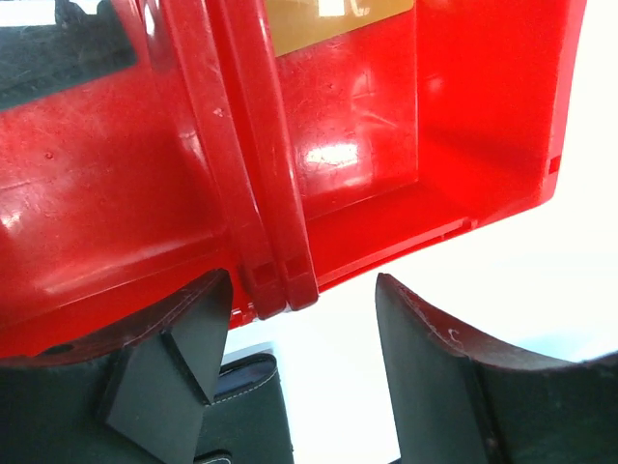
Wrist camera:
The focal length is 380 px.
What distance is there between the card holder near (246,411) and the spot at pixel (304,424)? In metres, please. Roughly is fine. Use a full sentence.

Between the card holder near (246,411) and the spot at pixel (304,424), the distance is 0.08 m.

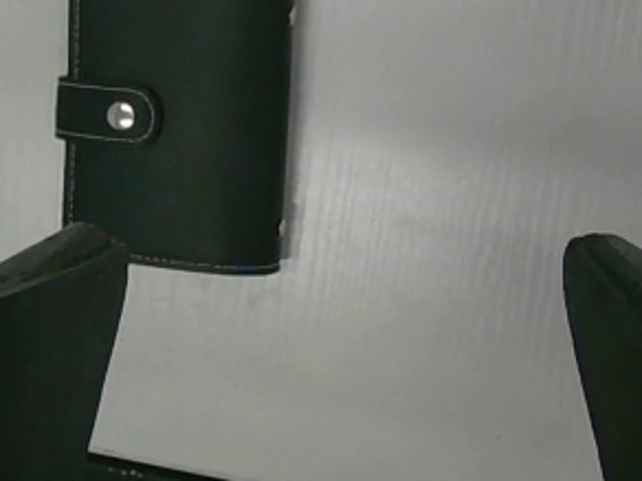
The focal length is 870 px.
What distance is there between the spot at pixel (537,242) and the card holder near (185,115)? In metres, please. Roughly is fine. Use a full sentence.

Between the spot at pixel (537,242) and the card holder near (185,115), the distance is 0.13 m.

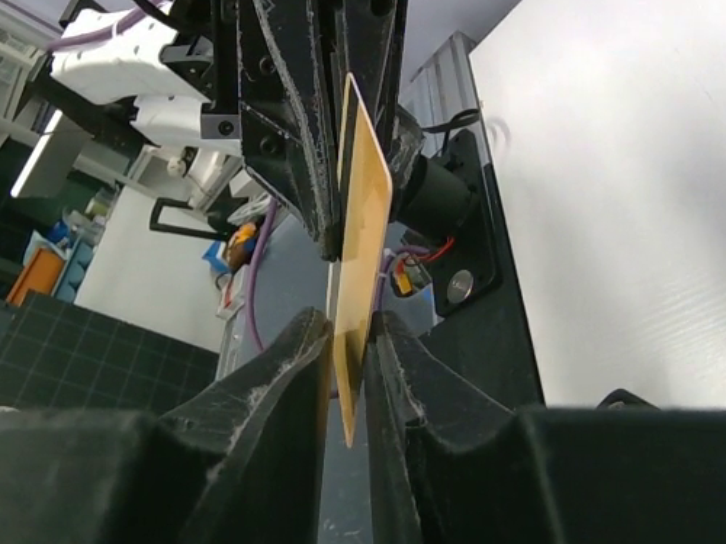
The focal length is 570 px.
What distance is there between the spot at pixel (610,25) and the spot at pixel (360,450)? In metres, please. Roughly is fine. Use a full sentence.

Between the spot at pixel (610,25) and the spot at pixel (360,450), the distance is 0.42 m.

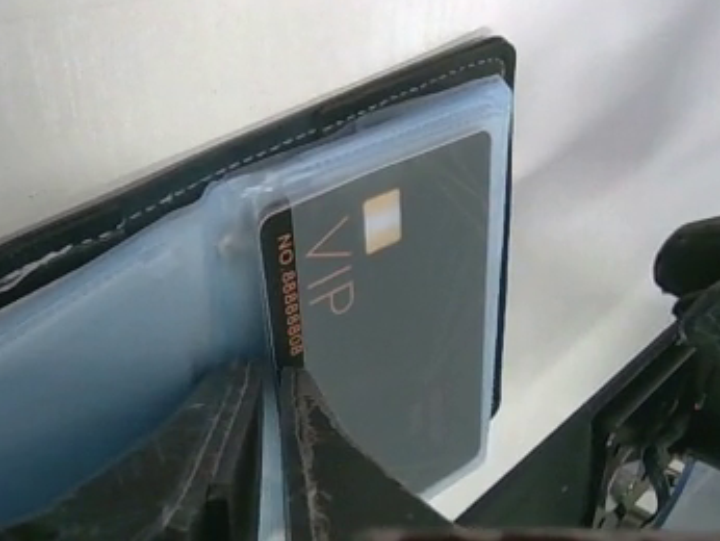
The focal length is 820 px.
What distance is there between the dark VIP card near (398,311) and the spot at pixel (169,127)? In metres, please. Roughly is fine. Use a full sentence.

Between the dark VIP card near (398,311) and the spot at pixel (169,127), the distance is 0.06 m.

